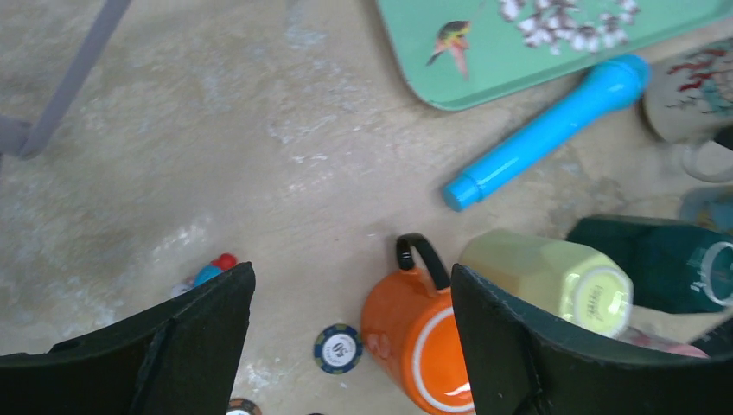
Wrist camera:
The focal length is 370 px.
**Question:** Would tapping the tray at (480, 47) from the left move it closer to the middle of the image?
**Answer:** no

**Question:** A tool is carried from the orange mug straight over to the ice-cream toy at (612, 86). Does it head right or left in the picture?
**Answer:** right

**Question:** If this photo were flipped horizontally, which side would the ice-cream toy be on, right or left?
**Answer:** left

